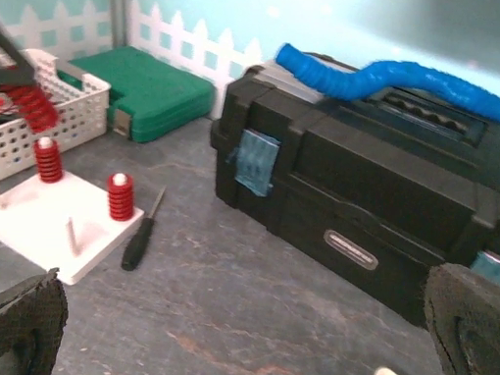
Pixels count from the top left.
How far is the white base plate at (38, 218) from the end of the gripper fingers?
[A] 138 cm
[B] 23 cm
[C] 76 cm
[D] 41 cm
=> D
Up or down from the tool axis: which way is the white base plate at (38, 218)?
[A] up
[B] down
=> B
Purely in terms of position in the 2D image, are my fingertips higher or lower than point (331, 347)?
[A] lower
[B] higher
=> B
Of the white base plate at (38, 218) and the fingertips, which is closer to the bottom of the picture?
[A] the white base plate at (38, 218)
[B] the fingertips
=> B
